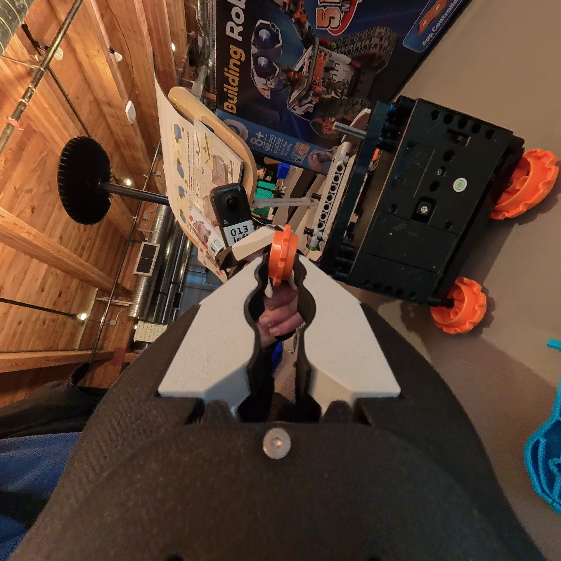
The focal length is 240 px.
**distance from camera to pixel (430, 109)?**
11.8 cm

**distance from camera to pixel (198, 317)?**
8.7 cm

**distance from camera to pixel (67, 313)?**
351.2 cm

